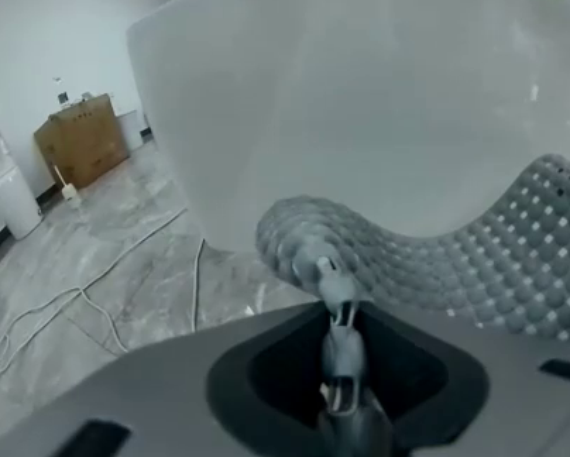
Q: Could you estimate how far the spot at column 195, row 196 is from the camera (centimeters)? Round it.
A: ~52 cm
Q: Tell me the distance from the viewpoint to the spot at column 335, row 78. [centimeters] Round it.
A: ~25 cm
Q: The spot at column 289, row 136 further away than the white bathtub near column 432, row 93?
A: yes
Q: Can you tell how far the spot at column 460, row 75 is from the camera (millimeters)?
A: ~179 mm
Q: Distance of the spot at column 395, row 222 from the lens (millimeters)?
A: ~394 mm
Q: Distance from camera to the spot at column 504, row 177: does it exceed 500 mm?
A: no
